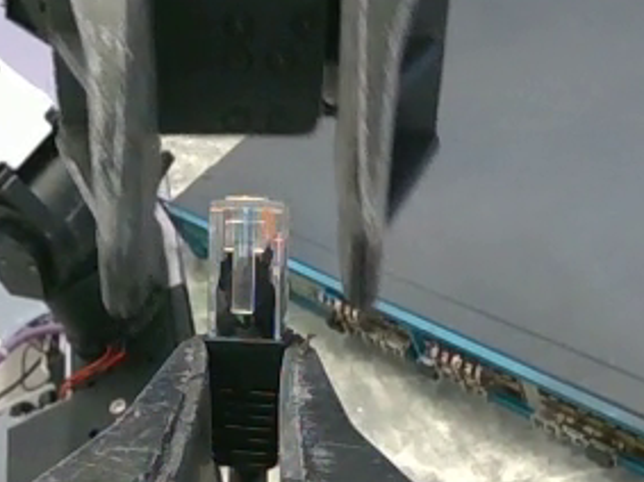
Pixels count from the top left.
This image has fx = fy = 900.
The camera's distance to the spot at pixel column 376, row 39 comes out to 15 centimetres.
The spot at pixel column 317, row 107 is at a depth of 21 centimetres.
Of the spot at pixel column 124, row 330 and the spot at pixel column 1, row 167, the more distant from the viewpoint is the spot at pixel column 124, row 330.
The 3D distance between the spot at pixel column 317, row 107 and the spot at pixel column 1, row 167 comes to 30 centimetres.
